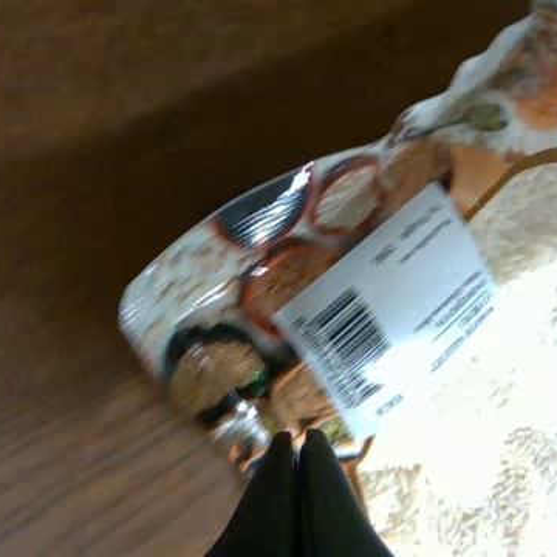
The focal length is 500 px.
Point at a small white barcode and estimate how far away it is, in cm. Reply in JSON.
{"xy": [344, 334], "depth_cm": 10.7}
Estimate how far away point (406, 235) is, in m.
0.11
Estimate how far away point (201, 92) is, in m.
0.11
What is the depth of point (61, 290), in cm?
10.2
